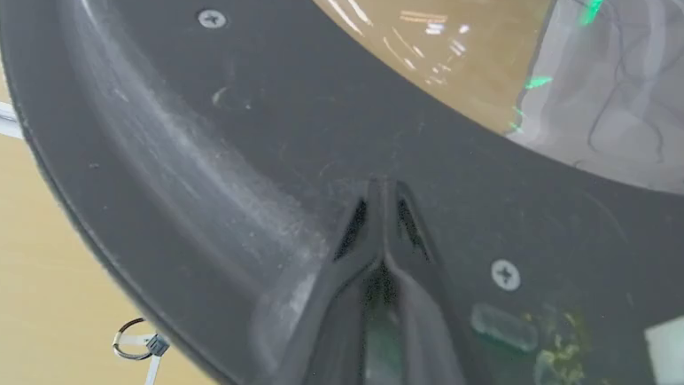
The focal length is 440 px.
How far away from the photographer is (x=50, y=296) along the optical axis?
0.819 metres

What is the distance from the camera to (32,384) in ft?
2.687

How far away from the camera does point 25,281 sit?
81.6cm

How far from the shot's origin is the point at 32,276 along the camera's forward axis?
815 mm

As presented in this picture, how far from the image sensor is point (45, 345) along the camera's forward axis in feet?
2.695

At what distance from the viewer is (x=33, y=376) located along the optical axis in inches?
32.26
